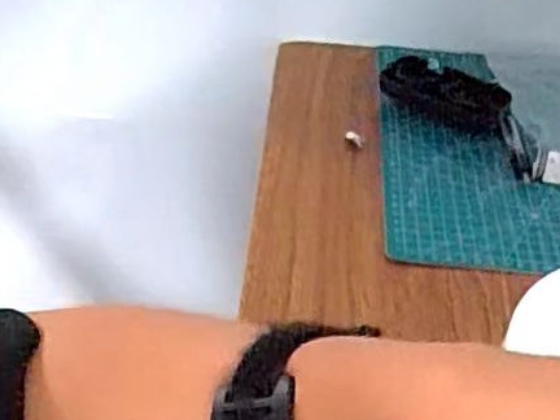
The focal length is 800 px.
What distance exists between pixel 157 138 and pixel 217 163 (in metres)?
0.075

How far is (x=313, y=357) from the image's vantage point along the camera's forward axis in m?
0.247

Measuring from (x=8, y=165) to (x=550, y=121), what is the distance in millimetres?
632

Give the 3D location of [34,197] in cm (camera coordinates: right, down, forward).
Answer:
(-29.8, -1.5, 99.5)

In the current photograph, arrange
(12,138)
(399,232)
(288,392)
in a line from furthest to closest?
(12,138) > (399,232) > (288,392)

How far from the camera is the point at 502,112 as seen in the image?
64.7 centimetres

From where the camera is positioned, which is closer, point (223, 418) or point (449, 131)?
point (223, 418)

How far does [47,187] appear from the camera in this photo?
38.91 inches

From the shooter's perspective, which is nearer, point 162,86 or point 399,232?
point 399,232

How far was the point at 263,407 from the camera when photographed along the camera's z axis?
249 mm

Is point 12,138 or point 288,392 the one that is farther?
point 12,138

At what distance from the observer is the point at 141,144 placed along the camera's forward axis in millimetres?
921

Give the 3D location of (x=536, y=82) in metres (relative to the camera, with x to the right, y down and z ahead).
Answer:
(0.227, -0.114, 0.697)

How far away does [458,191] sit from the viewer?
59.5cm

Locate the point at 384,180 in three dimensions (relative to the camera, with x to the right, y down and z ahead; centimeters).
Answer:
(7.9, -2.2, 59.8)

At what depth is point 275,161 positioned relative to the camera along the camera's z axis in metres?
0.619

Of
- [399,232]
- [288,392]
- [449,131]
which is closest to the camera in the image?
[288,392]

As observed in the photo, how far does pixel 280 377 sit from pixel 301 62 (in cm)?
48.9

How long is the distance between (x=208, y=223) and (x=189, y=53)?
0.271 m

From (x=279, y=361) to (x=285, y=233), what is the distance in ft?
1.060

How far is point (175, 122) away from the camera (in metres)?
0.884

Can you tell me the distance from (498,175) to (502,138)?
0.044m

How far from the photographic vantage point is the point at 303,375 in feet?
0.803
